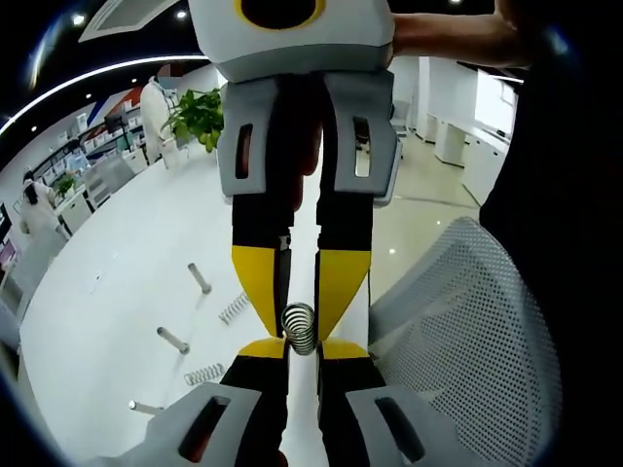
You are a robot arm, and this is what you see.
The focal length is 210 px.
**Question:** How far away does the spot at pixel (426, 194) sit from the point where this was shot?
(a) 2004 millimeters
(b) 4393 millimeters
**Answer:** a

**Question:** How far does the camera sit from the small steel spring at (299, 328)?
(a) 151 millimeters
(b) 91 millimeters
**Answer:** b

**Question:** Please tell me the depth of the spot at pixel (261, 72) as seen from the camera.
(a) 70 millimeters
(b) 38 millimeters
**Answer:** a

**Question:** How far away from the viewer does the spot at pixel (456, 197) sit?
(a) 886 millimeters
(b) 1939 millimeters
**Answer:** b

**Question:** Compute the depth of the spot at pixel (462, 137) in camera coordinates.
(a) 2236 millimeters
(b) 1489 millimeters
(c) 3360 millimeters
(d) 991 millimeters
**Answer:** a

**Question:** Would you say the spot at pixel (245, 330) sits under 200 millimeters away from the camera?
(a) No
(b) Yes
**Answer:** a

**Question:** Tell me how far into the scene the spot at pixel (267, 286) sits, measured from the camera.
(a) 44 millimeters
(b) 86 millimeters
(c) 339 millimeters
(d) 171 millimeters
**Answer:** b

